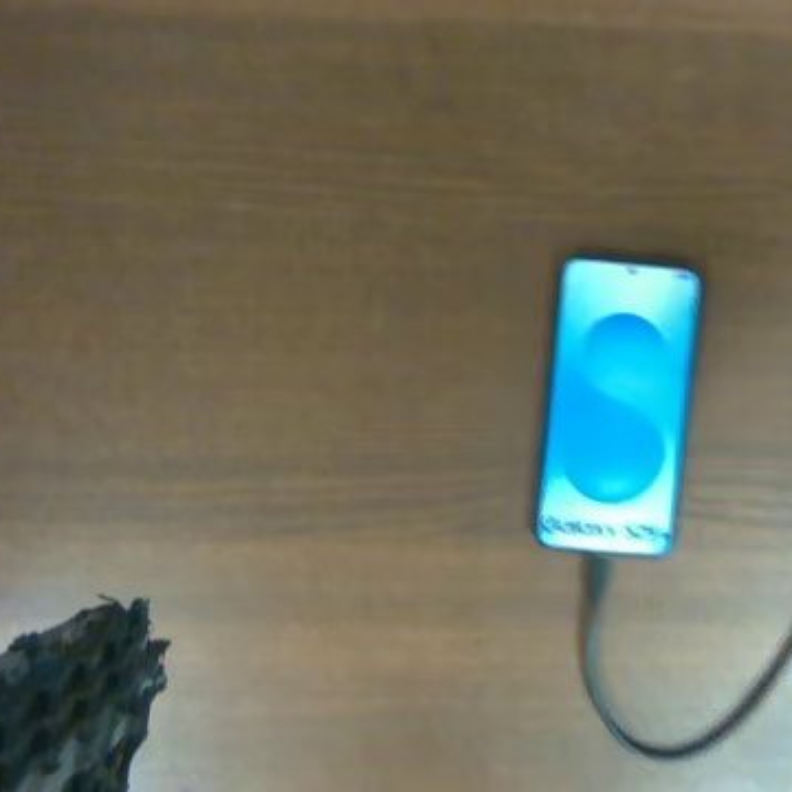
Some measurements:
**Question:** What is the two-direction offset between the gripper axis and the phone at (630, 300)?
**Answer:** right by 0.072 meters, down by 0.049 meters

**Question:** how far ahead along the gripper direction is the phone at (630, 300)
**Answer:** 0.295 meters

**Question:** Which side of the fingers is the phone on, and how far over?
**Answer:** right by 0.072 meters

